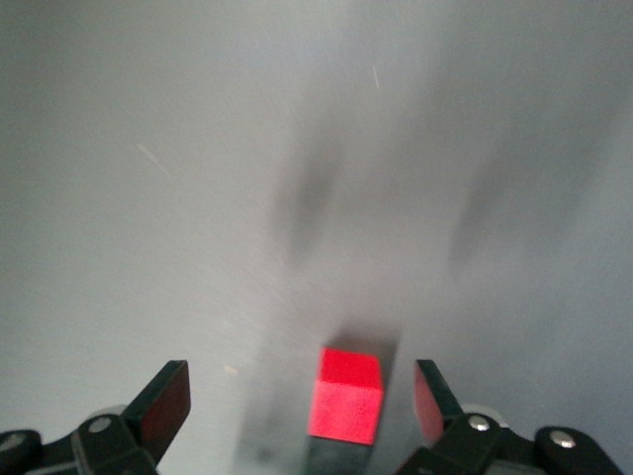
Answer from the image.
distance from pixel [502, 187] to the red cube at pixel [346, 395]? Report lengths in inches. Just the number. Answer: 5.4
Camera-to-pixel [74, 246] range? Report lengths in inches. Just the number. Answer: 8.9
